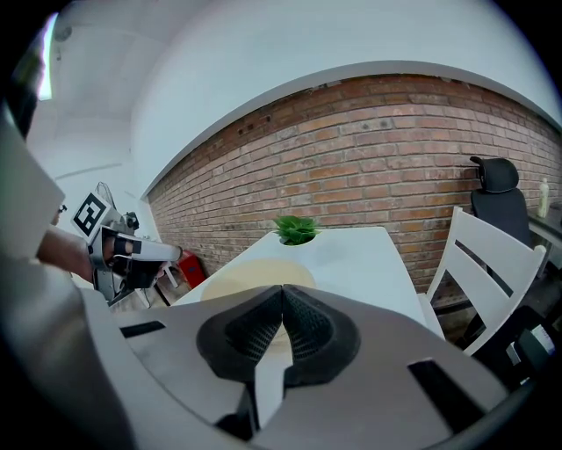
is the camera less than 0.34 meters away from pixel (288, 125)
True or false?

False

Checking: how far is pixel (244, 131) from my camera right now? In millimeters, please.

682 millimeters

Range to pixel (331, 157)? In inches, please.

21.9 inches

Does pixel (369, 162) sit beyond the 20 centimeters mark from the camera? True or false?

True

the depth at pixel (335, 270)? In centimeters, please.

34.7 centimeters

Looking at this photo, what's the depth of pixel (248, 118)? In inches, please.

25.4 inches

